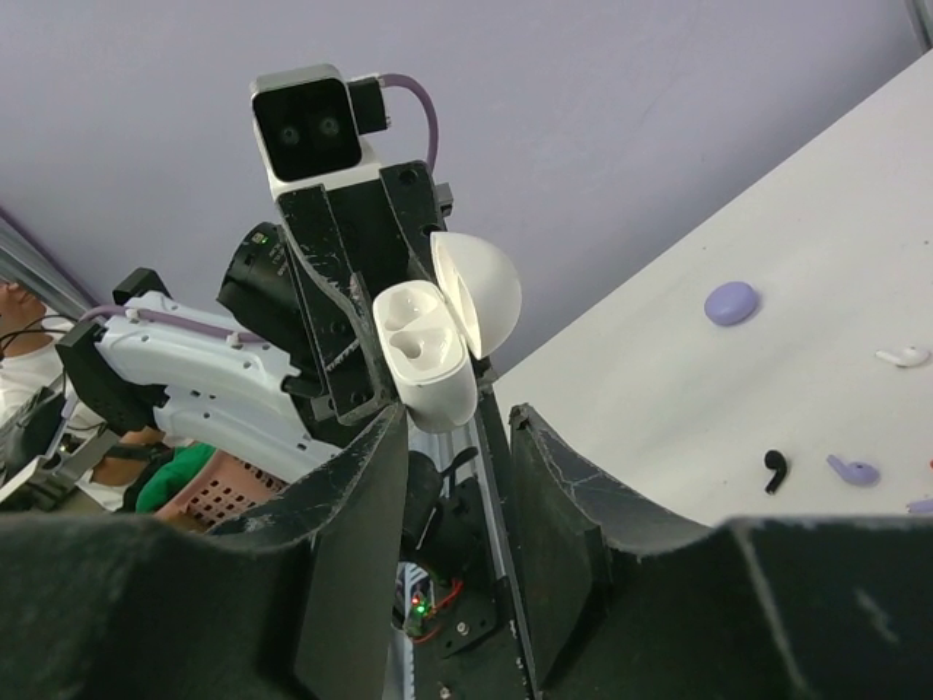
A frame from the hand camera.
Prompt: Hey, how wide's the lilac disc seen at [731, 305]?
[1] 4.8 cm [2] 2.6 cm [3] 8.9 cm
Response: 1

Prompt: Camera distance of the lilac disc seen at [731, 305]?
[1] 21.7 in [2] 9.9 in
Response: 1

